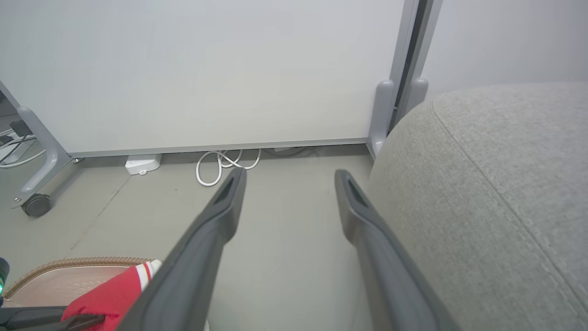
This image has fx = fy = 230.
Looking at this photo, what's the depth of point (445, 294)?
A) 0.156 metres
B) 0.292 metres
A)
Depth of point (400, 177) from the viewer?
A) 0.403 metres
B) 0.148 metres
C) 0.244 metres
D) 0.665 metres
C)
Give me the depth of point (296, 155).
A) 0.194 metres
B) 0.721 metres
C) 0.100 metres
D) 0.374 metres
B)
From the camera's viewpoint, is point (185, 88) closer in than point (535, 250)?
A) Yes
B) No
B)
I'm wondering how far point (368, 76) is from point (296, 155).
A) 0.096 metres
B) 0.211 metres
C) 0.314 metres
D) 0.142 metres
C)
